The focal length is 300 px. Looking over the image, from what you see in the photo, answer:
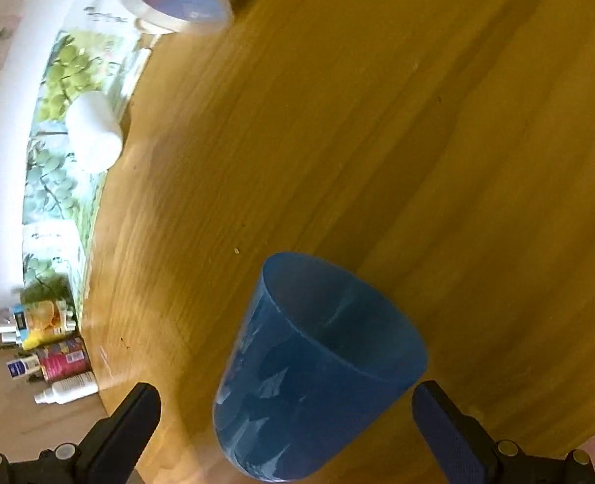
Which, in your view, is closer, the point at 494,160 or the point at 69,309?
the point at 494,160

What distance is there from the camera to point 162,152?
23.7 cm

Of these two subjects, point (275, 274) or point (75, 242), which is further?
point (75, 242)

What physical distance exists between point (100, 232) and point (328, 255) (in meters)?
0.325

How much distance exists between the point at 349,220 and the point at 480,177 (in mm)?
64

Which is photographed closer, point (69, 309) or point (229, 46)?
point (229, 46)

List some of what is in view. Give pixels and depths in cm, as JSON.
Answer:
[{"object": "blue cup", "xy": [313, 373], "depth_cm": 8.5}, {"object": "wooden table", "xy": [455, 156], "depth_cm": 11.4}]

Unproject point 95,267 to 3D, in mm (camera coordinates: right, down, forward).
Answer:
(-279, 24, 355)

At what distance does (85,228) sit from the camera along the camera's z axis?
14.87 inches

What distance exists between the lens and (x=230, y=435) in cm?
11.3

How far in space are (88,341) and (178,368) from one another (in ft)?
1.075

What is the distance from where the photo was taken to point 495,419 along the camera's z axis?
0.328 ft

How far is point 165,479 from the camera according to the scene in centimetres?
30.7

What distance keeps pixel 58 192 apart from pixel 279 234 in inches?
16.67

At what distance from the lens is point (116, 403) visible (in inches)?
14.71

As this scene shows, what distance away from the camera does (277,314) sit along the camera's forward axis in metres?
0.091

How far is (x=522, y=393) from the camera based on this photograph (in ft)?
0.309

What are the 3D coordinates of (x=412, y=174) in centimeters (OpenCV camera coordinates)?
(5.0, -3.1, 12.6)
